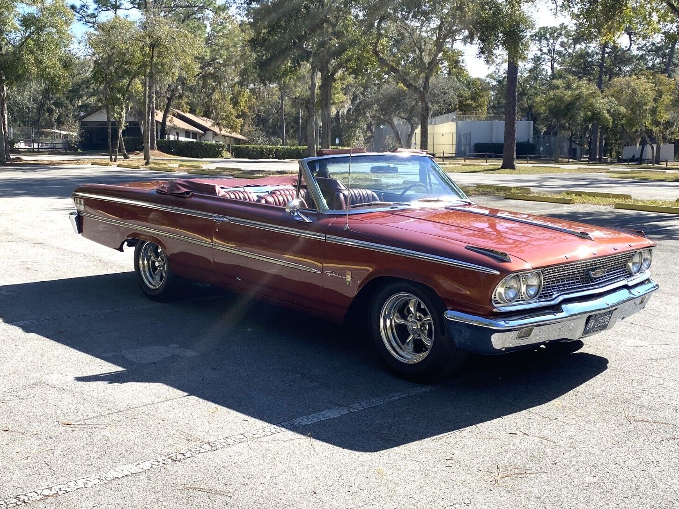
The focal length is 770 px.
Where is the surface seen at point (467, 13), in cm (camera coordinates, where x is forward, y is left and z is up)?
(2988, -494, 930)

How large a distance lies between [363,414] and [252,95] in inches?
2824

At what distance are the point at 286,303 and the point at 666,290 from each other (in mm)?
4468

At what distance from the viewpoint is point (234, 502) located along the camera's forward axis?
351 centimetres

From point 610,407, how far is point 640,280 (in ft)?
4.33

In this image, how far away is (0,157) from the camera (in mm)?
41826

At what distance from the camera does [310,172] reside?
20.1 feet

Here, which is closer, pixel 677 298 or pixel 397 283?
pixel 397 283

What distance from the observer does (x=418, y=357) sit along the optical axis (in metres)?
5.12

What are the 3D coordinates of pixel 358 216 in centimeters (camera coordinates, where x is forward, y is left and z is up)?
(580, -15, 29)

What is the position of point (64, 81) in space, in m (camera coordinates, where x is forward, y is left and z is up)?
(39.62, 14.15, 8.92)

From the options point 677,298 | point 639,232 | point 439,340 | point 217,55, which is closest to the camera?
point 439,340

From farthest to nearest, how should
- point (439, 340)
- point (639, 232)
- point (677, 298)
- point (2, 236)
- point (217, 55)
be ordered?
point (217, 55), point (2, 236), point (677, 298), point (639, 232), point (439, 340)

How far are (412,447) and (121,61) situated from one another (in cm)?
4069

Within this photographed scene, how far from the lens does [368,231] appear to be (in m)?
5.37

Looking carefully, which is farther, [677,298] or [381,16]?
[381,16]

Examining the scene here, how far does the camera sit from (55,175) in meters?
30.6

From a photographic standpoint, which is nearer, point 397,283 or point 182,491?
point 182,491

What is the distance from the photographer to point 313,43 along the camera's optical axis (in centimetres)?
3176

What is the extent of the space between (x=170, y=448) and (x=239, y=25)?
34.9 meters

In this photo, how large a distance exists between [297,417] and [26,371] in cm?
208

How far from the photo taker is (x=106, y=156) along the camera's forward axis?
189ft

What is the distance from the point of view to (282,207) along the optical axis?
617cm
